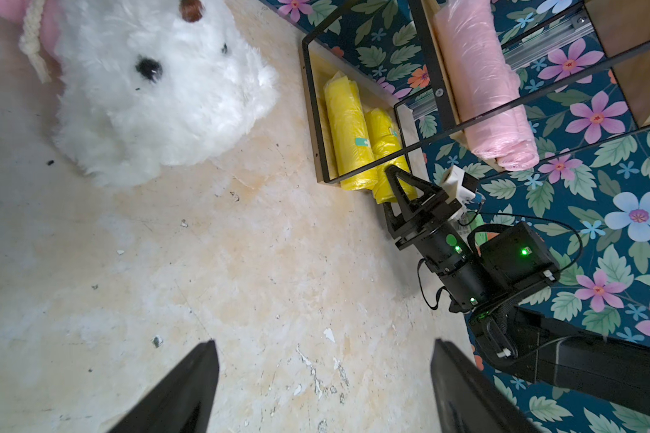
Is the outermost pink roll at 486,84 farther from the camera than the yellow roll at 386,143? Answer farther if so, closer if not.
Closer.

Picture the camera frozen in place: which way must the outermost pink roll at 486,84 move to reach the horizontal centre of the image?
Left.

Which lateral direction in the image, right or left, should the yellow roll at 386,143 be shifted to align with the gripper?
Left.

